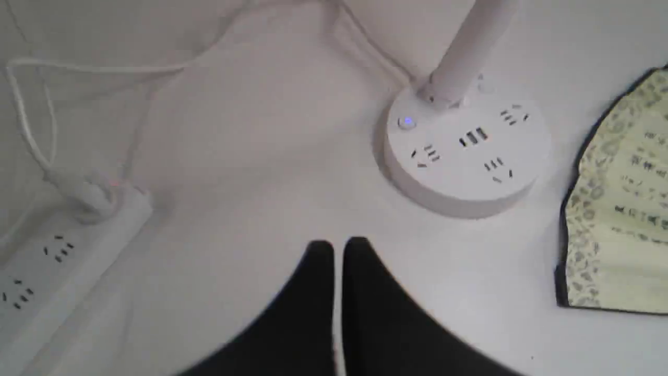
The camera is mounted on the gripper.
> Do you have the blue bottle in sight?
No.
> Point to a white power strip, then give the depth in centimeters. Not visible? Then just say "skip".
(58, 266), 37.9 cm
> How far does the camera sit from point (362, 194), in centimeters? Leave out the unit.
43.8
> In three-dimensional space, how far apart are point (181, 319) and point (214, 172), in centimeters? Leave out the unit.
13.9
